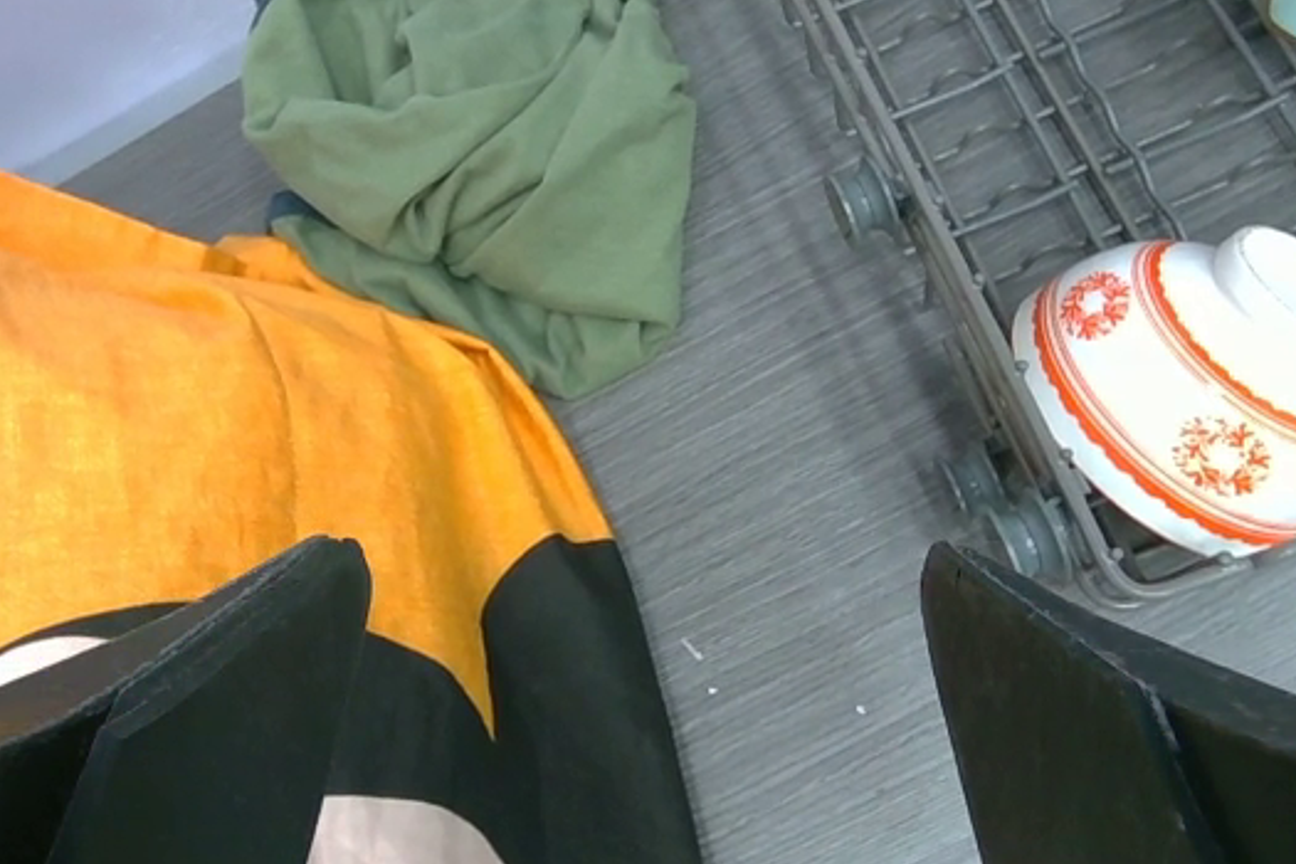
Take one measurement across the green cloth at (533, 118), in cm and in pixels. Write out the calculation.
True size ≈ 18.6 cm
Endpoints: (244, 109), (693, 124)
Size in pixels = √((693 - 244)² + (124 - 109)²) = 449 px
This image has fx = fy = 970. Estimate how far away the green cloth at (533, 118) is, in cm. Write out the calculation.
Distance = focal length × true size / size in pixels = 970 × 18.6 / 449 = 40.2 cm
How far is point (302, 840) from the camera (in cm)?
12.3
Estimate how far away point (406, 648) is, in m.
0.299
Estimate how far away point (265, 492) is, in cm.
28.9
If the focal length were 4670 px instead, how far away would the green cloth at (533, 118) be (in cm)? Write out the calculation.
Distance = focal length × true size / size in pixels = 4670 × 18.6 / 449 = 193.5 cm
